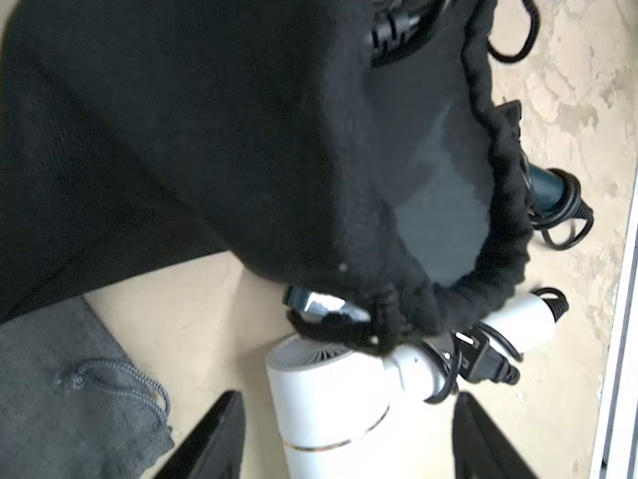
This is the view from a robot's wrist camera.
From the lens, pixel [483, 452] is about 3.2 in away.
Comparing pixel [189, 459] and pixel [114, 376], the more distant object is pixel [114, 376].
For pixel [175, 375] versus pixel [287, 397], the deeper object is pixel [175, 375].
